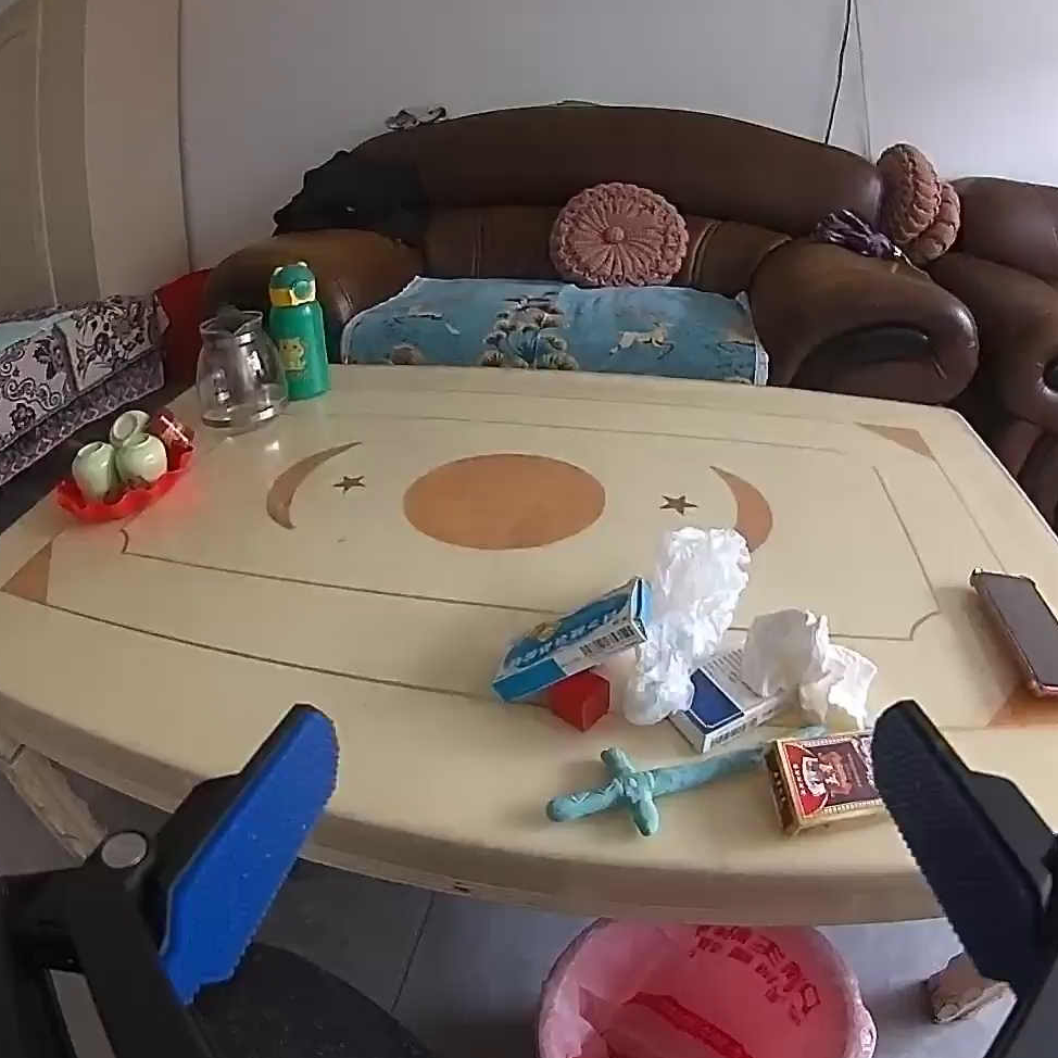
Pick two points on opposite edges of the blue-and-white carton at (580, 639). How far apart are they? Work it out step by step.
Physical span ~ 12.1 cm
Endpoints: (491, 685), (650, 604)
Span in pixels = sqrt((650 - 491)**2 + (685 - 604)**2) = 178 px
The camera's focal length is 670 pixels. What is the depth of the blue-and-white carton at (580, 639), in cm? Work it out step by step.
Distance = focal length * physical span / span in pixels = 670 * 12.1 / 178 = 45.5 cm
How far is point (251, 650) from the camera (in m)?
0.48
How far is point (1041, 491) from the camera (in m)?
1.41
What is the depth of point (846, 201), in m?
1.65
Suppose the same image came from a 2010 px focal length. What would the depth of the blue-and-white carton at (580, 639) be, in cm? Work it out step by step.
Distance = focal length * physical span / span in pixels = 2010 * 12.1 / 178 = 136.6 cm
